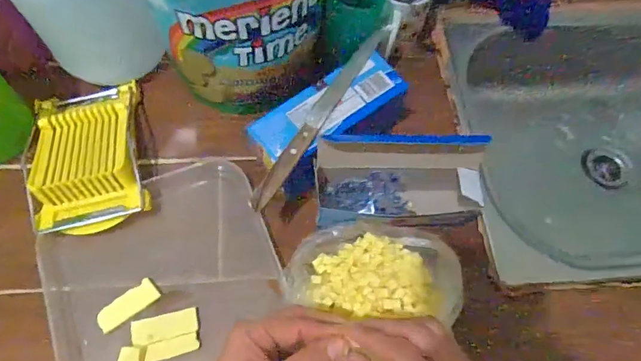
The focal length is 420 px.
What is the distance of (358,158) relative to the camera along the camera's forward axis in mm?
469

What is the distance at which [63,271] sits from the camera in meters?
0.448

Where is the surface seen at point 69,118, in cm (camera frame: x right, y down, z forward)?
(-30.1, -7.4, 49.6)

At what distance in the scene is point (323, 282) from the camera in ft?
1.425

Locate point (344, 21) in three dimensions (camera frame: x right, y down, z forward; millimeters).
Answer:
(27, -183, 496)

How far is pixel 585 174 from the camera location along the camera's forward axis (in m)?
0.751

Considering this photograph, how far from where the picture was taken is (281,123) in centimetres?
45.4

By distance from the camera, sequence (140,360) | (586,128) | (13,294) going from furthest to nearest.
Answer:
(586,128) > (13,294) > (140,360)

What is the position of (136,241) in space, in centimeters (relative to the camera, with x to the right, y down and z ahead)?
(-21.6, 7.1, 48.5)

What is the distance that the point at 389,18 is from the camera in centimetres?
53.4

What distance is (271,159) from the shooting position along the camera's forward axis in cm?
43.5

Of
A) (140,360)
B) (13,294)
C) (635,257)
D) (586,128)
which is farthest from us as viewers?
(586,128)

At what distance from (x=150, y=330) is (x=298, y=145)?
250 millimetres

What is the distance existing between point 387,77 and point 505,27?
342 millimetres

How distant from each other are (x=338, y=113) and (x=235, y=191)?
0.154 metres

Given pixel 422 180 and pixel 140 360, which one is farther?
pixel 422 180

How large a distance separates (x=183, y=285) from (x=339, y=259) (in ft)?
0.591

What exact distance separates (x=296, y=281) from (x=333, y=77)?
22.9 centimetres

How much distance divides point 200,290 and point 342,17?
35.2cm

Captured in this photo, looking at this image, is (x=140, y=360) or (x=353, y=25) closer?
(x=140, y=360)

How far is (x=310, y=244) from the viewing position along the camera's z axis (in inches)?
18.20

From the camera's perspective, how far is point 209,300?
46.4cm

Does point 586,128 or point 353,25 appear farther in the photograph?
point 586,128
